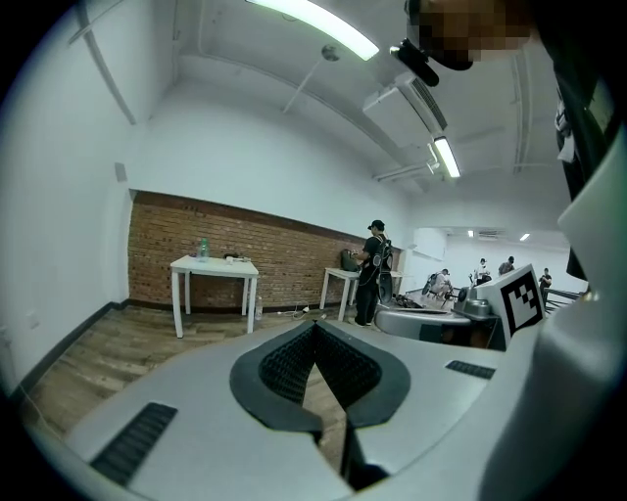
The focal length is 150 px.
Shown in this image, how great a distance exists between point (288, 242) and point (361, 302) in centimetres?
140.6

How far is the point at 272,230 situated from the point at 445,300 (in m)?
5.267

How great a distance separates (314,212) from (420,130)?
6.228ft

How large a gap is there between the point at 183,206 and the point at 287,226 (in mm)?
1394

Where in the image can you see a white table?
(219,267)

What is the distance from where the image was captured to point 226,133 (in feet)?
4.629

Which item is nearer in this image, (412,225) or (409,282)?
(412,225)

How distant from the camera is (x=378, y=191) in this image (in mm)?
2994

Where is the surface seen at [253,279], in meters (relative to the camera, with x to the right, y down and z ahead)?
(-0.587, 0.290, 1.380)

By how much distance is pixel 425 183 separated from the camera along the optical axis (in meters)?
3.329

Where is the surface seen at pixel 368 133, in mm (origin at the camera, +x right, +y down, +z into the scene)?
(933, -1951, 2002)

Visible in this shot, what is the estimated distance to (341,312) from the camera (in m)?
2.136

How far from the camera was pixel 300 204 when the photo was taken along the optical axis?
2.057 metres

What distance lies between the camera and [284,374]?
65mm

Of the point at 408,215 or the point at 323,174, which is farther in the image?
the point at 408,215

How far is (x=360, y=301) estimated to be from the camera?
6.789 ft

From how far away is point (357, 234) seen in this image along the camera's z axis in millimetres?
2727

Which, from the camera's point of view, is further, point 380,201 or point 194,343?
point 380,201

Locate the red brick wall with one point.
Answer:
(157, 250)
